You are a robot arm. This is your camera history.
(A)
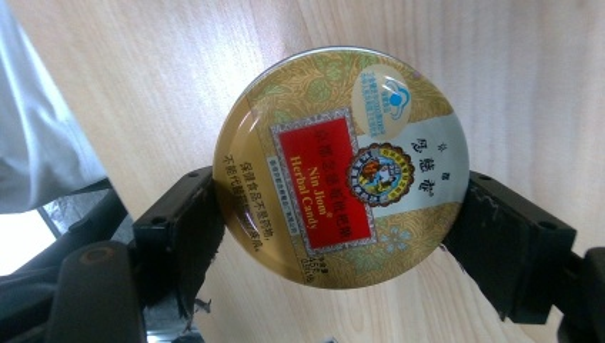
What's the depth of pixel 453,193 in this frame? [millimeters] ~82 millimeters
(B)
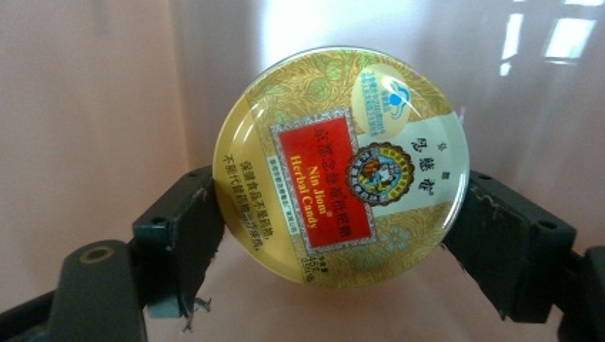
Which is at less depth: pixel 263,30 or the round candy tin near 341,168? The round candy tin near 341,168
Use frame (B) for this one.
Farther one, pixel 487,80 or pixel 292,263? Pixel 487,80
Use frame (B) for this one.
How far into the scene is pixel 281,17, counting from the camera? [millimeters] ~112 millimeters
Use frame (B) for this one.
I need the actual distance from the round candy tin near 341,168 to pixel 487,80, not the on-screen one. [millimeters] ~72 millimeters
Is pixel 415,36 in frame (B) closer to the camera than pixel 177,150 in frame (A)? Yes
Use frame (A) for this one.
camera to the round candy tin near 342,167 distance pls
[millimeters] ~79 millimeters
